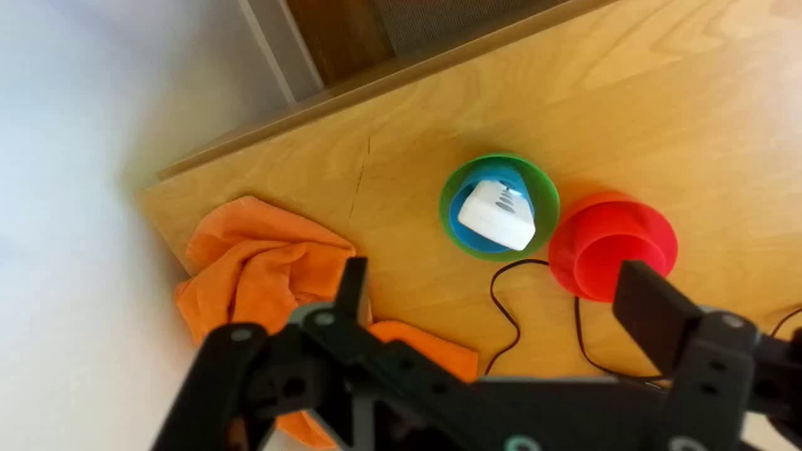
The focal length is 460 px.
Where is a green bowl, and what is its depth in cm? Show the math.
Location: (546, 207)
Edges: (438, 207), (559, 207)
Size in the image = 559 - 438 = 121 px
Real size ≈ 11.6 cm
Distance = focal length * real size / size in the image = 460 * 11.6 / 121 = 44.1 cm
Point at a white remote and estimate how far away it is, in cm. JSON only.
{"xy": [498, 216], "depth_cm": 36.8}
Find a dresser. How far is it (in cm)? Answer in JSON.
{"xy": [626, 126], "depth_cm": 43.7}
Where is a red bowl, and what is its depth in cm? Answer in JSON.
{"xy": [563, 257], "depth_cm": 44.9}
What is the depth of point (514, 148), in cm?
47.1
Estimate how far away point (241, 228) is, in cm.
58.1
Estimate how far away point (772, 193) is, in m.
0.44
